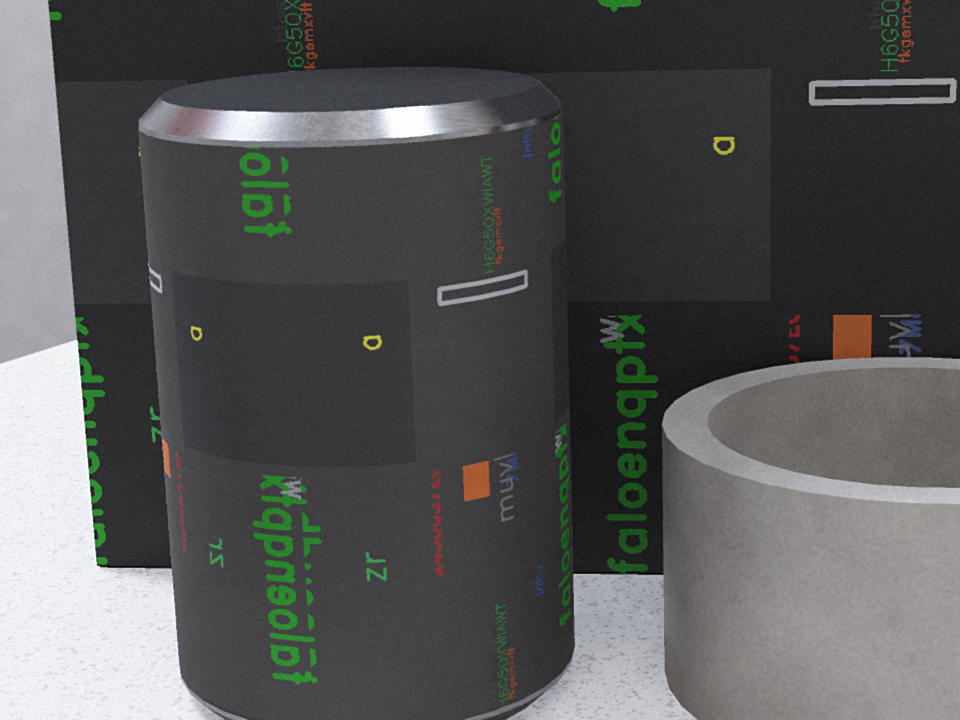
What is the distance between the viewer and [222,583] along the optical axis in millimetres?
338

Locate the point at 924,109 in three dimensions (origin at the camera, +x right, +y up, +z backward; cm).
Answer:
(8.7, 4.9, -38.5)

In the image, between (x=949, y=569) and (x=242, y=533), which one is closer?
(x=949, y=569)

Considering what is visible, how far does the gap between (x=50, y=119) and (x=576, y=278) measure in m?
2.426

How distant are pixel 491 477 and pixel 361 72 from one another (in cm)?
8.6

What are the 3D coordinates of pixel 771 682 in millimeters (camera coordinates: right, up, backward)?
(49, -54, -329)

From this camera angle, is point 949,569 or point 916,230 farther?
point 916,230

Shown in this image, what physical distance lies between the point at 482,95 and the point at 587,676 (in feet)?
0.367

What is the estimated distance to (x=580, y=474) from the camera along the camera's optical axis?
1.355 ft

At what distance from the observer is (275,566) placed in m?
0.331

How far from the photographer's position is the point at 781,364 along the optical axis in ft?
1.318

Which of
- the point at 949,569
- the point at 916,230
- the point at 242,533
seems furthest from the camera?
the point at 916,230

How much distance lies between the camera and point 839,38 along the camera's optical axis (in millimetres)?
384

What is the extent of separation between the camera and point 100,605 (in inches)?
16.17

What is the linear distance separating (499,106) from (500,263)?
0.084 ft

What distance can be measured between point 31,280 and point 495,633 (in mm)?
2528

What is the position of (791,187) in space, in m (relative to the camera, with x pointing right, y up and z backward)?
(0.062, 0.034, -0.392)

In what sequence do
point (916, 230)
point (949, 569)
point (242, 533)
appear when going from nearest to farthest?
point (949, 569) → point (242, 533) → point (916, 230)

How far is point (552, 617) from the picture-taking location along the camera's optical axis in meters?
0.351

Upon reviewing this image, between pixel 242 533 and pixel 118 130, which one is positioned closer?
pixel 242 533

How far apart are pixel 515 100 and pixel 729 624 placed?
9.5 centimetres

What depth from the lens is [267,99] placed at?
0.332 metres

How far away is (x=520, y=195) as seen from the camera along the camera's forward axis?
327mm
